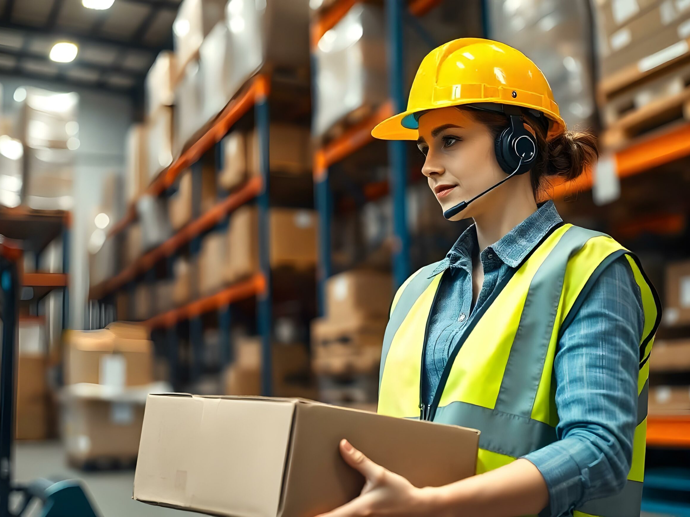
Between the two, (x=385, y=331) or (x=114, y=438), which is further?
(x=114, y=438)

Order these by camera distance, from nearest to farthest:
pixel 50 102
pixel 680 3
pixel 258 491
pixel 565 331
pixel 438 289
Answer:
pixel 258 491
pixel 565 331
pixel 438 289
pixel 680 3
pixel 50 102

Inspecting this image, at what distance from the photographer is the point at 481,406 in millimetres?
1179

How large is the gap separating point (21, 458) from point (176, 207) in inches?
113

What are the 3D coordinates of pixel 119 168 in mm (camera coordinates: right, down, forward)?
(-3591, -1435, 11490)

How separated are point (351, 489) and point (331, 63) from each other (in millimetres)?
3625

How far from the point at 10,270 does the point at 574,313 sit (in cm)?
250

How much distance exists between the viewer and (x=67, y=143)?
7806 mm

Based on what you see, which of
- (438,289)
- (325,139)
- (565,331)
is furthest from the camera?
(325,139)

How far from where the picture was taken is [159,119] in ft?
25.2

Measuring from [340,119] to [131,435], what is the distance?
365cm

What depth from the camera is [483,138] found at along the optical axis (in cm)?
137

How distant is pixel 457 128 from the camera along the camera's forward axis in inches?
54.7

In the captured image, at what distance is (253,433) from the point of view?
1.00m

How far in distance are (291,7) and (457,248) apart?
4272 mm

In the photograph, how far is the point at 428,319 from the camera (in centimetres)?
140

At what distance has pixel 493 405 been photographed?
117 centimetres

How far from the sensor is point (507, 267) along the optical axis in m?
1.33

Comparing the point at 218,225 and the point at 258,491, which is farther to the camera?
the point at 218,225

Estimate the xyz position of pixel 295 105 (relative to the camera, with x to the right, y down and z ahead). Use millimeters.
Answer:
(-398, -1235, 5813)

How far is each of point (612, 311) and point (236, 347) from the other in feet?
17.0

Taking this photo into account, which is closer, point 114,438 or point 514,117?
point 514,117

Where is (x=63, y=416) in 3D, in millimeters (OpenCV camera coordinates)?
(-2913, 1637, 7466)
